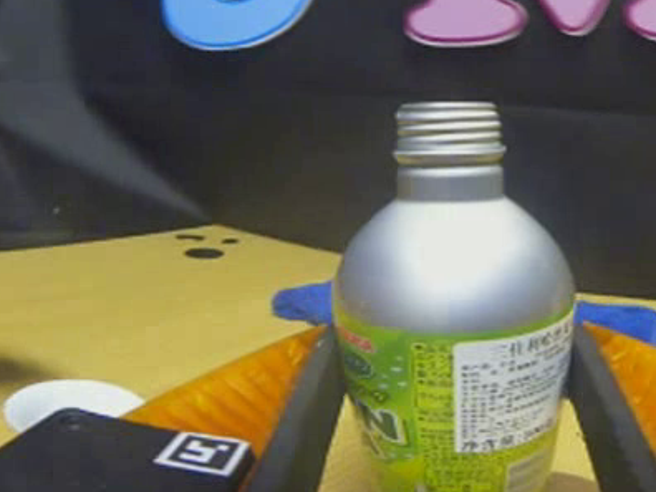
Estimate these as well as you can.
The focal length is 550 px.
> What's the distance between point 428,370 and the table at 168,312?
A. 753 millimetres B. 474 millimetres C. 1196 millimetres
B
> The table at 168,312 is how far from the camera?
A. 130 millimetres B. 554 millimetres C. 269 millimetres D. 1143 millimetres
B
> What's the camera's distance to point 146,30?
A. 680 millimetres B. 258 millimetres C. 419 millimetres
A
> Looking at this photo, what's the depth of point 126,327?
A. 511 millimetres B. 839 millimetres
A
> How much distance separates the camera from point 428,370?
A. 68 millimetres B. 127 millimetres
B
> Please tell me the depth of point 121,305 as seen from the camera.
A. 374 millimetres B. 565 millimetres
B
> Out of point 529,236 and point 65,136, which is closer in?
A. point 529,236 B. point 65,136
A
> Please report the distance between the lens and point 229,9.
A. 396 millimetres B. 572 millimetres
B
